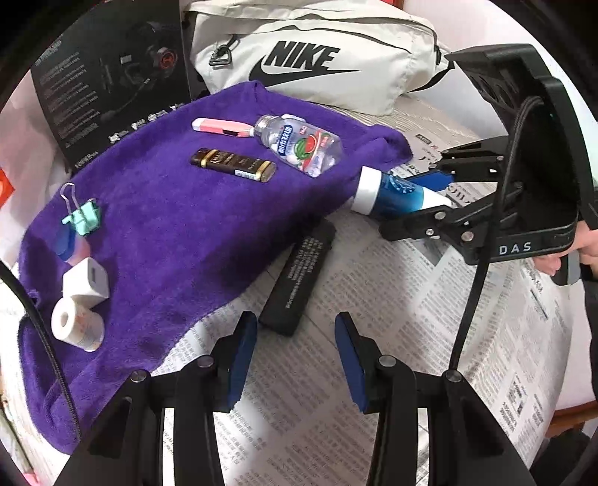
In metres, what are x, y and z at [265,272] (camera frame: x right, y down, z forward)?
(-0.019, 0.008, 0.145)

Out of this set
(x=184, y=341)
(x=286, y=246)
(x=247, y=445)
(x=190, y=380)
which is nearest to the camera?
(x=190, y=380)

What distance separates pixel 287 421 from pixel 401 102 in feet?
1.651

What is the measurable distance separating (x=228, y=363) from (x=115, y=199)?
0.203 metres

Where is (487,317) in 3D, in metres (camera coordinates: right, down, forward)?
(0.142, 0.043, 0.121)

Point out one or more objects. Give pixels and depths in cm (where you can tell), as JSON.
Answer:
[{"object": "black headset box", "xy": [108, 71]}, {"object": "green binder clip", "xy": [84, 219]}, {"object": "white charger", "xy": [86, 280]}, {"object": "white Nike bag", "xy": [318, 60]}, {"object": "tape roll", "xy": [75, 325]}, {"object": "pink stick", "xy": [221, 127], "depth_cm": 20.9}]

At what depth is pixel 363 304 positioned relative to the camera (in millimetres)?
136

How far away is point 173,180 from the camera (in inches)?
7.06

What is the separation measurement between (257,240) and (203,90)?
342 millimetres

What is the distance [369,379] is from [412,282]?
99 mm

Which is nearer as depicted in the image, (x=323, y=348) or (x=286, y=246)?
(x=323, y=348)

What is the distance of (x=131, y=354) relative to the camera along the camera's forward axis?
86 mm

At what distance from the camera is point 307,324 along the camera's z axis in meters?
0.129

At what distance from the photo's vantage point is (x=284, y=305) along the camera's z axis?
0.122 meters

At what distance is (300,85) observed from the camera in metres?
0.244

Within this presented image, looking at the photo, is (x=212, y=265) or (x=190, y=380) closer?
(x=190, y=380)

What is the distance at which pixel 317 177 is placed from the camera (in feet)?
0.447

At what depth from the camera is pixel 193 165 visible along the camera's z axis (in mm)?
190
